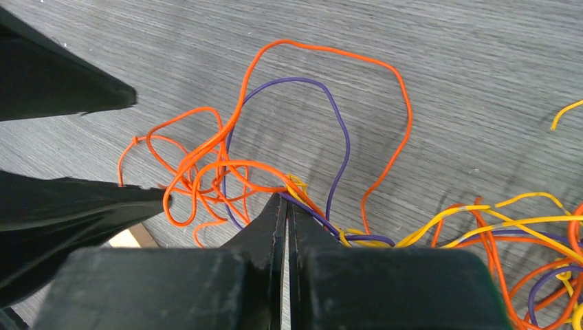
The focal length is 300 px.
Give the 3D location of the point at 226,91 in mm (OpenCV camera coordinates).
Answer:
(-46, -51, 205)

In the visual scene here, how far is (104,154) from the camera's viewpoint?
10.01 inches

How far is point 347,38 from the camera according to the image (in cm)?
17.2

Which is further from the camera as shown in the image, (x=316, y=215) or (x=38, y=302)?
(x=38, y=302)

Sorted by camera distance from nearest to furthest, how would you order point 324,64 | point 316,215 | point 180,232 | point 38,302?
point 316,215, point 324,64, point 180,232, point 38,302

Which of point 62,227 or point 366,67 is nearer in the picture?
point 62,227

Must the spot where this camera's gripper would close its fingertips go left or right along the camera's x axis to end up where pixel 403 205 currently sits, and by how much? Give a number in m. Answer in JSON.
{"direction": "right", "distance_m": 0.064}

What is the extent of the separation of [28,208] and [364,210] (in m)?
0.147

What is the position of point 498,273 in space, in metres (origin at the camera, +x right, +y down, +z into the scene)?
(0.099, 0.052, 0.141)

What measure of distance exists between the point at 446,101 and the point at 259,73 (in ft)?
0.370

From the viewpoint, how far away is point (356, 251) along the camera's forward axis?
0.114 feet

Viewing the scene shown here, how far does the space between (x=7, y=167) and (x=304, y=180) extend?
33.8 cm

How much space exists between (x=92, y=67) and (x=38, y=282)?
0.108 meters

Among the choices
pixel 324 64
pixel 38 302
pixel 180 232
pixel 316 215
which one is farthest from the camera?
pixel 38 302

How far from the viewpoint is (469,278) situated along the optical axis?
1.29 inches

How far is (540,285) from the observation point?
13.8cm

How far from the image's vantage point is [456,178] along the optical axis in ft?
0.501

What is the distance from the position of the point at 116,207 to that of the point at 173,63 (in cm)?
13.2

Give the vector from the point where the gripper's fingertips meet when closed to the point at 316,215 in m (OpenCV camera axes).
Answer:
(0.012, 0.002, -0.037)

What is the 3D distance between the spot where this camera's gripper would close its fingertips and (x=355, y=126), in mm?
60

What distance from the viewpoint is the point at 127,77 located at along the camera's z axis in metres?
0.241

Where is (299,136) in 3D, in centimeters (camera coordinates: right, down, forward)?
(0.4, -1.8, 18.5)

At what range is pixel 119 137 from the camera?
24.7 cm

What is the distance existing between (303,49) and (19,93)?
150 millimetres

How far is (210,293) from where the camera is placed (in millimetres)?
32

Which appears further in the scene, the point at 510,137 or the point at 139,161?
the point at 139,161

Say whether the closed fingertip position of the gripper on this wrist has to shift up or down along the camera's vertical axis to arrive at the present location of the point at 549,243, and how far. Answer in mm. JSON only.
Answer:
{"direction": "down", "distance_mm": 18}
